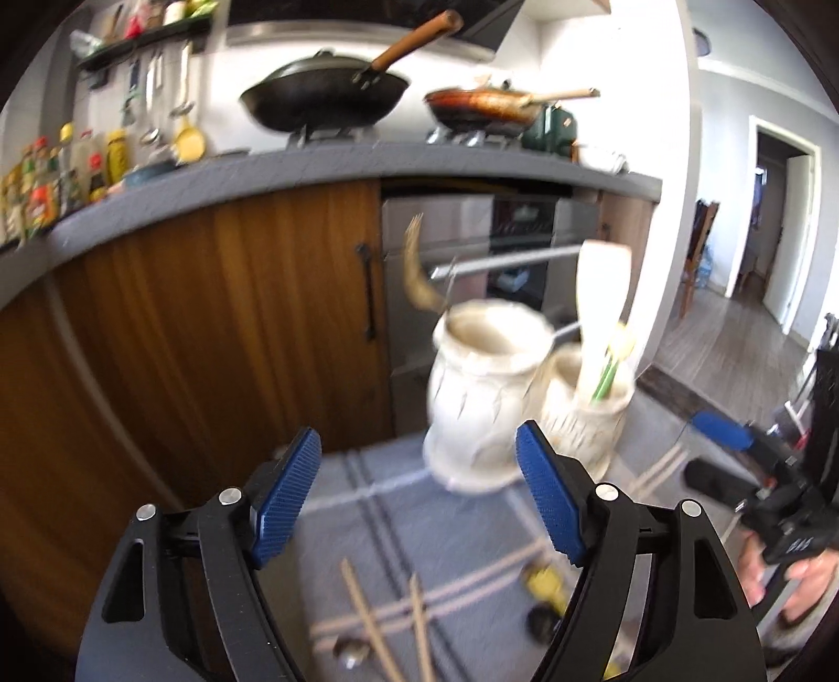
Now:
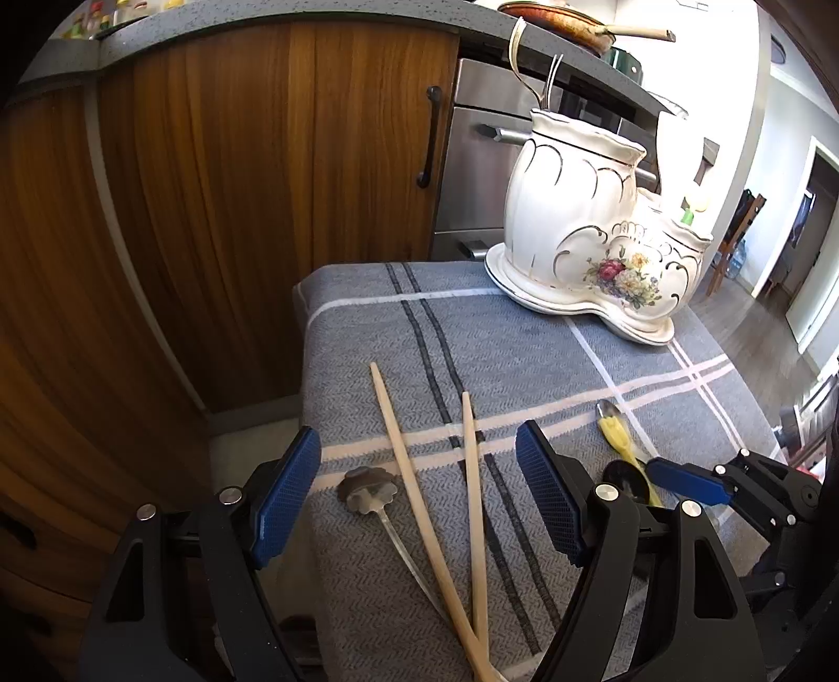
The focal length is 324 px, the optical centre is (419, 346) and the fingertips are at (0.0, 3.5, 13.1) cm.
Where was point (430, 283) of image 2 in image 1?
[380, 473]
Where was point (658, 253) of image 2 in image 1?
[574, 430]
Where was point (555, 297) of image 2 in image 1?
[482, 481]
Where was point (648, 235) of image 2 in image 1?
[560, 421]
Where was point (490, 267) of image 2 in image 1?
[428, 453]
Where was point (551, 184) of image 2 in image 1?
[458, 414]
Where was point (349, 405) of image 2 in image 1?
[331, 591]
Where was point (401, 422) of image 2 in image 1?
[368, 601]
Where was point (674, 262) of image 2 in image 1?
[590, 432]
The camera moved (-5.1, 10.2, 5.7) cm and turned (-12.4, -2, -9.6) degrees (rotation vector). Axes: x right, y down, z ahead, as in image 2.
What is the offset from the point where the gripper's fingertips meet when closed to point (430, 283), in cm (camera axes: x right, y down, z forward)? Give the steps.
Same point in image 1: (380, 473)
Lens distortion: too large to triangulate
Depth by eye ≈ 25.8 cm
Right of the camera ≈ 0.9 cm
Down from the camera ≈ -5.2 cm
Offset = (right, down, depth) − fingertips = (0.9, -5.2, 25.8) − (0.0, 3.5, 13.1) = (0.9, -8.7, 12.7) cm
Would the fingertips close on that exact spot? no
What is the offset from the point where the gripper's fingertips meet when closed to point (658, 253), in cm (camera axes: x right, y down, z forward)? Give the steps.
Same point in image 1: (574, 430)
Lens distortion: too large to triangulate
Depth by eye ≈ 17.1 cm
Right of the camera ≈ 16.5 cm
Down from the camera ≈ -6.4 cm
Offset = (right, down, depth) − fingertips = (16.5, -6.4, 17.1) − (0.0, 3.5, 13.1) = (16.5, -9.9, 4.0) cm
Would the fingertips close on that exact spot? no
